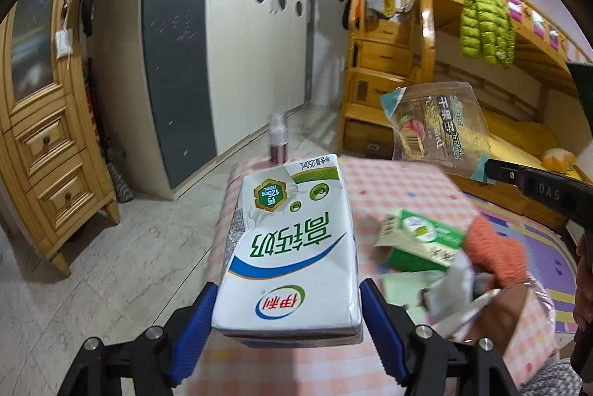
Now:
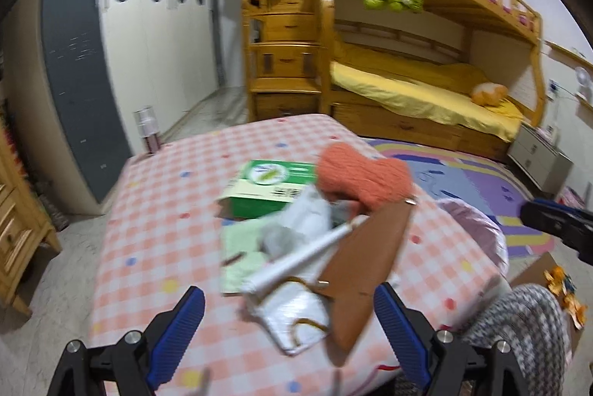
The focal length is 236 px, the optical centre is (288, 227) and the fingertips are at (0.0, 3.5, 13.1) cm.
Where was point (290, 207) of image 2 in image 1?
[450, 271]
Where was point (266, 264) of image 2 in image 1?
[425, 319]
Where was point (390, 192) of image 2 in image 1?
[514, 271]
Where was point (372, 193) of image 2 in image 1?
[504, 271]
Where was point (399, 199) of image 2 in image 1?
[519, 279]
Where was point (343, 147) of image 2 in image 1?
[485, 223]
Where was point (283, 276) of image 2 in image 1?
[447, 334]
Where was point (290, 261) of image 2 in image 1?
[455, 322]
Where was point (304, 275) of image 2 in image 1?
[457, 335]
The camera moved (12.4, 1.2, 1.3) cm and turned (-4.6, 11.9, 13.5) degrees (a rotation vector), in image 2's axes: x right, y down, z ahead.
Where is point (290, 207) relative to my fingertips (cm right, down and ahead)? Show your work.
Match in image 1: (450, 271)
Lens distortion: too large to triangulate
Depth by eye: about 21.0 cm
Right of the camera = (x - centre x) * depth / focal length = (290 - 288) * 21.0 / 236 = 0.2 cm
Down from the camera = (y - centre y) * depth / focal length = (207 - 227) * 21.0 / 236 = -1.8 cm
Offset = (right, down, depth) - fingertips = (0.2, -1.8, 21.0) - (0.0, 3.5, 13.1) = (0.2, -5.3, 7.9) cm
Between the fingers? no
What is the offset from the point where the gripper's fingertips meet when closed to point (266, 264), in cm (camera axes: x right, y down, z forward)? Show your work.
Match in image 1: (425, 319)
Lens distortion: too large to triangulate
Depth by eye: about 20.3 cm
Right of the camera = (x - centre x) * depth / focal length = (266 - 288) * 20.3 / 236 = -1.9 cm
Down from the camera = (y - centre y) * depth / focal length = (264 - 227) * 20.3 / 236 = 3.2 cm
Offset = (right, down, depth) - fingertips = (-1.9, 3.2, 20.3) - (0.0, 3.5, 13.1) = (-1.9, -0.3, 7.2) cm
Between the fingers? no
